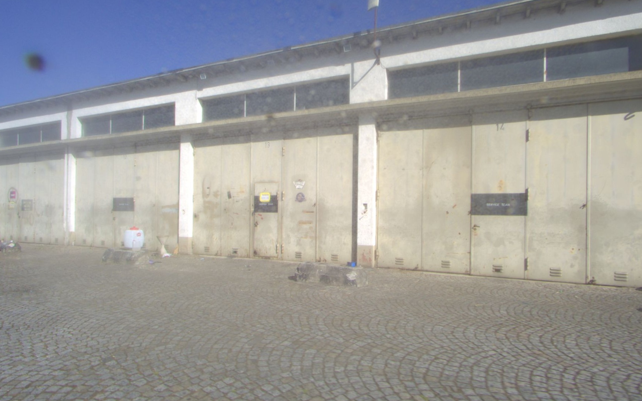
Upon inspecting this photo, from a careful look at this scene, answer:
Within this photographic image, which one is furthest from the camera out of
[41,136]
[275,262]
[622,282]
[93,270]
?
[41,136]

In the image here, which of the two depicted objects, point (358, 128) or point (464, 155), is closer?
point (464, 155)

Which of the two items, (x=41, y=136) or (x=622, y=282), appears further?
(x=41, y=136)

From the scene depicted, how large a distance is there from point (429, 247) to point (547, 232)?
2397mm

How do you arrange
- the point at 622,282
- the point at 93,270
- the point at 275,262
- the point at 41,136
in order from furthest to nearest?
the point at 41,136, the point at 275,262, the point at 93,270, the point at 622,282

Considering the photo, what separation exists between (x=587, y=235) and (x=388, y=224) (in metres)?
4.03

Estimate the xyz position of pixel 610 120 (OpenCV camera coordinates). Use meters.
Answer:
(5.71, -1.51, 7.40)

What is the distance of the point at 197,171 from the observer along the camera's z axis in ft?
38.2

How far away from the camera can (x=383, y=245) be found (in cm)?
908

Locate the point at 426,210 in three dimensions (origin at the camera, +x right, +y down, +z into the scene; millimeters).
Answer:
(2502, 225, 8707)

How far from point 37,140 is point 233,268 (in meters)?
12.4

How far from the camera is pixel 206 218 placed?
1138 cm

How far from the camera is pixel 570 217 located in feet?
24.9

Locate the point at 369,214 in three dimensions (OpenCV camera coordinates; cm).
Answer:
(121, 33, 915)

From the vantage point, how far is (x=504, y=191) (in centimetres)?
811

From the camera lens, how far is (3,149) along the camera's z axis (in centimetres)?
1522

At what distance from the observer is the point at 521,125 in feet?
26.3

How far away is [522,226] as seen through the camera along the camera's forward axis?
7.93 metres

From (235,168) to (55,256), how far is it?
6084mm

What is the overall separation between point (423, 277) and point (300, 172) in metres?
4.17

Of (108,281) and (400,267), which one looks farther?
(400,267)

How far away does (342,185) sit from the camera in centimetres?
961

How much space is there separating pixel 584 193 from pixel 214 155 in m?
9.54
